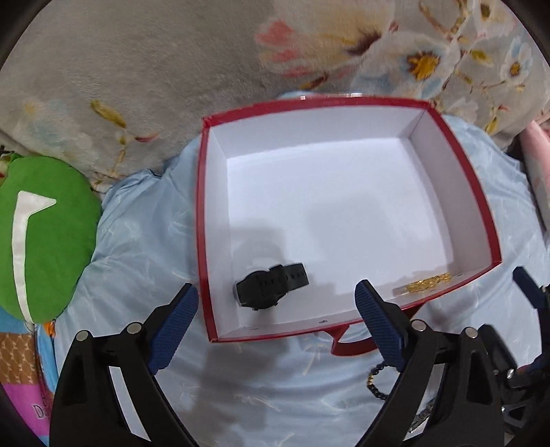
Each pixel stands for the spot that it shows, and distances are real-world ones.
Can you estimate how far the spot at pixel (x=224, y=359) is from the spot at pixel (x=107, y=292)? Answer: 22.2cm
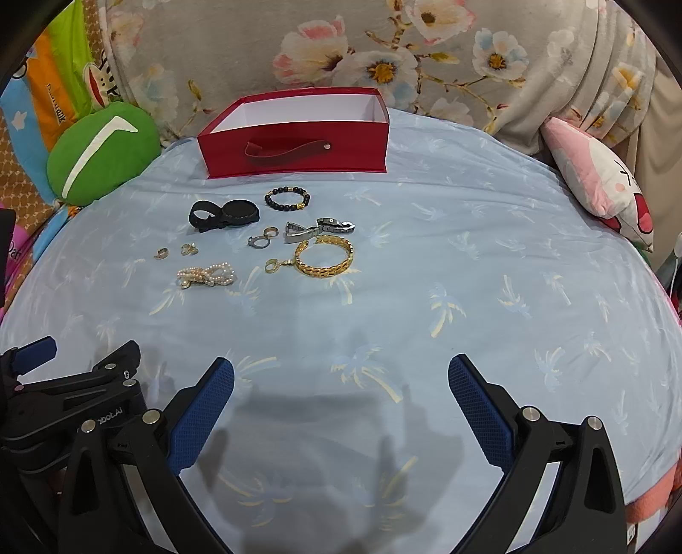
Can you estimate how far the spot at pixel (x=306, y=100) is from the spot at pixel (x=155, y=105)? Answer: 44.7cm
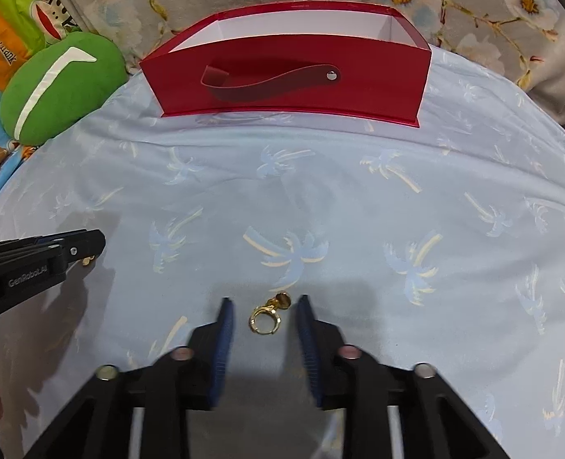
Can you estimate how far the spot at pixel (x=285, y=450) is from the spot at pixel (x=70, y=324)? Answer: 15.8cm
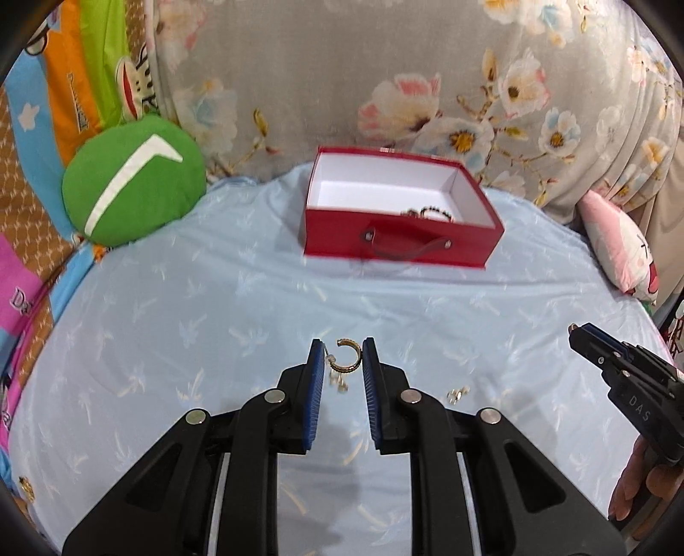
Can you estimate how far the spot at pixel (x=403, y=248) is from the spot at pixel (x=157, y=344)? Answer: 38.1cm
